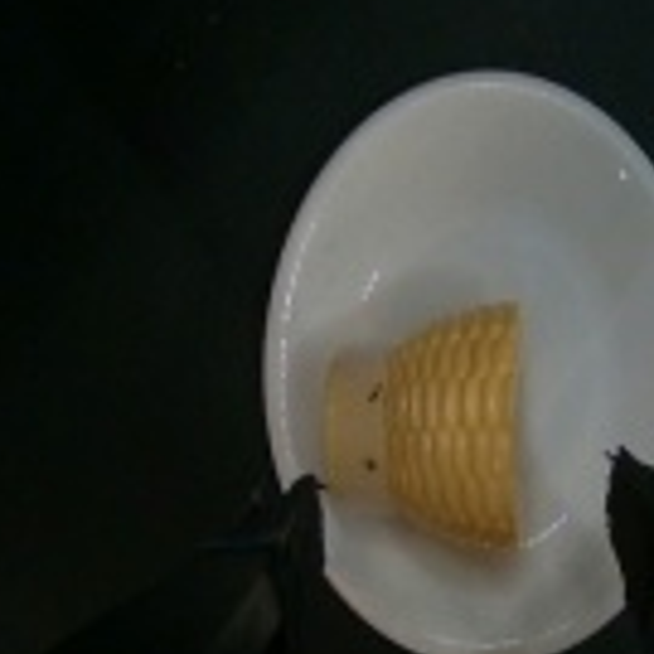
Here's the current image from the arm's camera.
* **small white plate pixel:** (607, 264)
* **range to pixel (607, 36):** 178 mm.
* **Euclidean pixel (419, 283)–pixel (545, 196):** 33 mm.
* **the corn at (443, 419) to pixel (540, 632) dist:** 52 mm.
